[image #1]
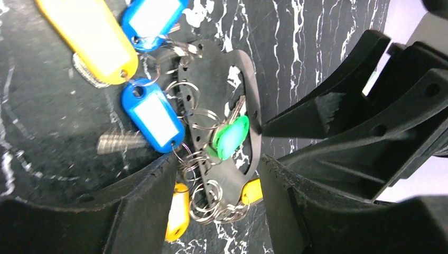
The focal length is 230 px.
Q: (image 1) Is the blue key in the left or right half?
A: left
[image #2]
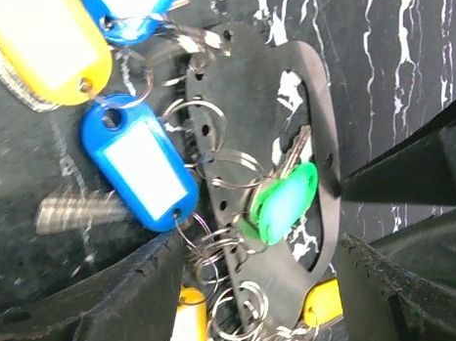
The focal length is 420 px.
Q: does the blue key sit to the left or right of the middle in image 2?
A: left
